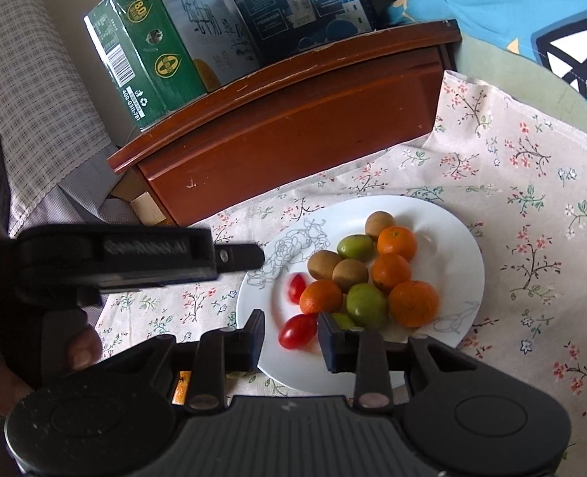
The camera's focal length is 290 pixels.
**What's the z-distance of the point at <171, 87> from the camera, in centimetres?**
29 centimetres.

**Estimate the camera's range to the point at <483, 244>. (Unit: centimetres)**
21 centimetres.

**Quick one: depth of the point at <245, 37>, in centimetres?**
48 centimetres.

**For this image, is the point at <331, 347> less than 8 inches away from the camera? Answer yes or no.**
Yes.

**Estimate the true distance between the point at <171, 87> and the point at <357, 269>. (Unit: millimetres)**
291 millimetres.

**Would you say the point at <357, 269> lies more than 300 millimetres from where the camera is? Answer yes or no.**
No.

